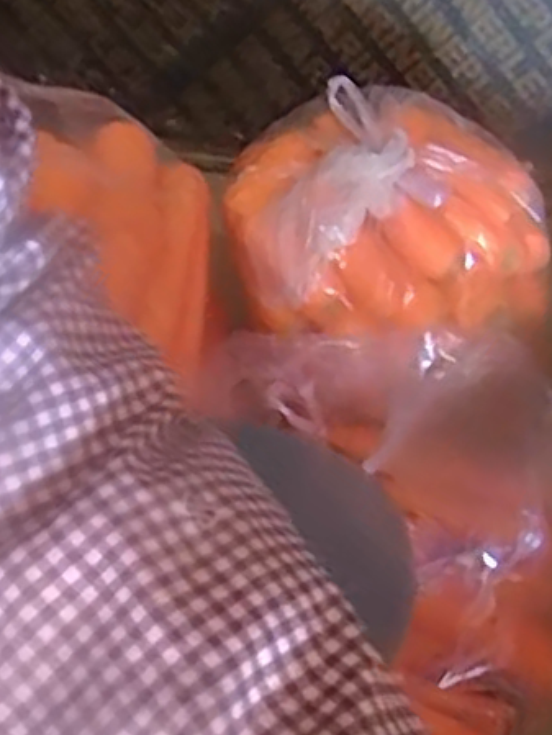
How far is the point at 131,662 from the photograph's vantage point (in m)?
0.227

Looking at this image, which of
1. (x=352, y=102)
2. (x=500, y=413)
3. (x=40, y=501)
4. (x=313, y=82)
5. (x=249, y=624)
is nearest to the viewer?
(x=249, y=624)

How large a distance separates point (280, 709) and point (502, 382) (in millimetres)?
443

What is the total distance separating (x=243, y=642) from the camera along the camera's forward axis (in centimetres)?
22.9

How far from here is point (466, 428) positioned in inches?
25.60

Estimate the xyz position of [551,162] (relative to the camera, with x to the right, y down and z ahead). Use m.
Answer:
(0.304, -0.226, 1.040)

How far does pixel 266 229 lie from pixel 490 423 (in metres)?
0.205

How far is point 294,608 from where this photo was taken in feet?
0.799

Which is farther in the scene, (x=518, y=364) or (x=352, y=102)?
(x=352, y=102)

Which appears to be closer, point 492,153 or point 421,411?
point 421,411

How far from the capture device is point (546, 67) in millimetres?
993

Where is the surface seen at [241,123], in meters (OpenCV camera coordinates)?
(-0.040, -0.281, 1.096)

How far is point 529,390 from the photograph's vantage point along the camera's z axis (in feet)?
2.060

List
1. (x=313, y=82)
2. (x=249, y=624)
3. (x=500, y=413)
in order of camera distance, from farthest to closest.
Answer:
1. (x=313, y=82)
2. (x=500, y=413)
3. (x=249, y=624)

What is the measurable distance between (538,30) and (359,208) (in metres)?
0.443

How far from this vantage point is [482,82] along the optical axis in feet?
3.332

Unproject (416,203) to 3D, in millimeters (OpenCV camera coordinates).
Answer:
(102, -119, 688)

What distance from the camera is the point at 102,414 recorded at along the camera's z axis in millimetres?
276

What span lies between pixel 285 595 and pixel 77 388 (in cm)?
8.1

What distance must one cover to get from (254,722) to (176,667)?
0.072 ft

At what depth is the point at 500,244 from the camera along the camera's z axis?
706 millimetres

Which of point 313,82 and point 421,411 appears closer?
point 421,411

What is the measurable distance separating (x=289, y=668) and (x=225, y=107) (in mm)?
937
